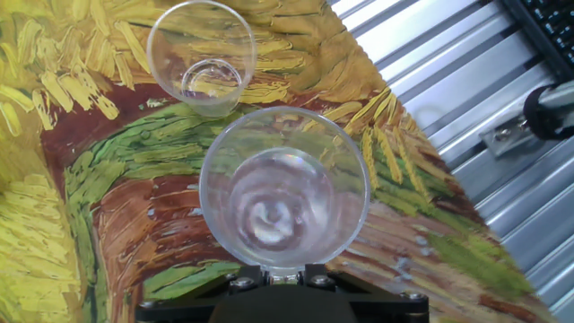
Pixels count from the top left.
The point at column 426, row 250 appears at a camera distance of 37.3 centimetres.
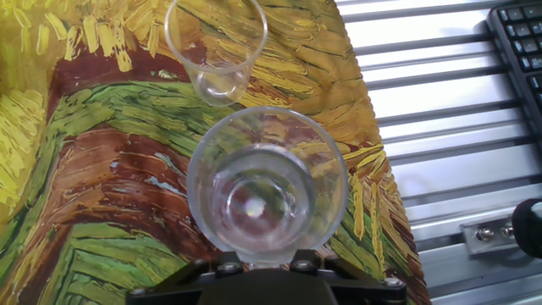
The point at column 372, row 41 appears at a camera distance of 40.2 centimetres.
